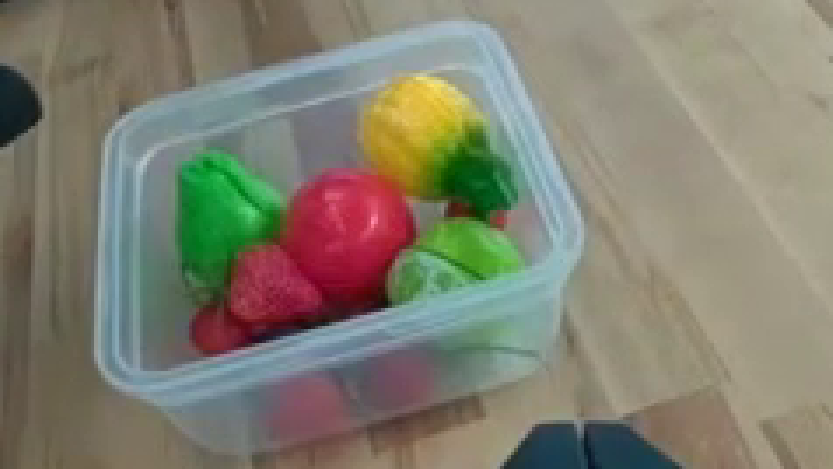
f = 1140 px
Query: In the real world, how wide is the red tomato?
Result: Around 47 millimeters across.
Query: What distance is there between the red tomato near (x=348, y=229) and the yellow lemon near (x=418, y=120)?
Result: They're about 56 millimeters apart.
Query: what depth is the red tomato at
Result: Maybe 431 millimeters.
